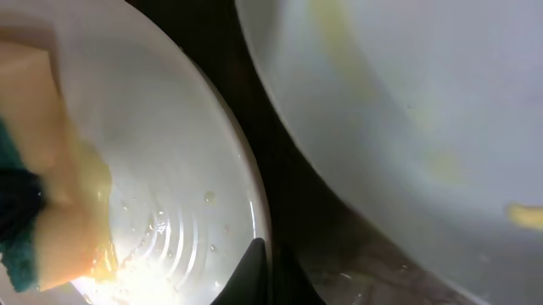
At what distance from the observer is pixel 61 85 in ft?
0.410

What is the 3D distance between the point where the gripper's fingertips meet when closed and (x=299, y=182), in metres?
0.026

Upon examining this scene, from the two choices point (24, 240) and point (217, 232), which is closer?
point (217, 232)

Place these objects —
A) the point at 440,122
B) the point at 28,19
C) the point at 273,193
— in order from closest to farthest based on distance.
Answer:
the point at 440,122, the point at 273,193, the point at 28,19

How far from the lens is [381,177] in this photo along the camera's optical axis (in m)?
0.085

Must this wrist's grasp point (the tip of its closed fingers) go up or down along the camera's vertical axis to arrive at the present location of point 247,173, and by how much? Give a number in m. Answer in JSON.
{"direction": "up", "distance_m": 0.027}

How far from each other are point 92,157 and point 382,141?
0.126 m

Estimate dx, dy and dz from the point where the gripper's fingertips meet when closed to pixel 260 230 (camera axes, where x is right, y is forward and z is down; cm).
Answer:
(-0.3, 0.4, -0.6)

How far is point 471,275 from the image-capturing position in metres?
0.081

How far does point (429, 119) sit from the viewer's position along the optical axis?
7.7 centimetres

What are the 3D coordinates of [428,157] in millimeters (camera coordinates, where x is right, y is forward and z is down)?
(46, 79, 2)

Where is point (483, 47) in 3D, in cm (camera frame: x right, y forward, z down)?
(5.4, 6.9, -2.7)

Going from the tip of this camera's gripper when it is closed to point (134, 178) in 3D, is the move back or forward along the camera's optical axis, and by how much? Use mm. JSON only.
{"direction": "forward", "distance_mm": 26}

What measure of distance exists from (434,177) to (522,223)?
0.024 metres

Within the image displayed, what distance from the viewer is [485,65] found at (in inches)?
2.75

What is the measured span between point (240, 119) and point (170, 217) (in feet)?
0.175

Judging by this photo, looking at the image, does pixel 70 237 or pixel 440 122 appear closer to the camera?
pixel 440 122

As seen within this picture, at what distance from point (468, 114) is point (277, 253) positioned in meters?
0.065

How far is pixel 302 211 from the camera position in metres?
0.098

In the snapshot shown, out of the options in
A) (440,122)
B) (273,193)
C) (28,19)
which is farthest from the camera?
(28,19)

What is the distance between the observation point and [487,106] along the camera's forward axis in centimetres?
7.1

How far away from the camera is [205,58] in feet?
0.326

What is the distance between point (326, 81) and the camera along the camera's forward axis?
86 mm

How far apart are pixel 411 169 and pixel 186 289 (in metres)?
0.105

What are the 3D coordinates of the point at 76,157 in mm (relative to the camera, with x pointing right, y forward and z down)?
(-92, 130, 3)

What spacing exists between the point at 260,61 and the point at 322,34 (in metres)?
0.022

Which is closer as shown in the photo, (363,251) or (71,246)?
(363,251)
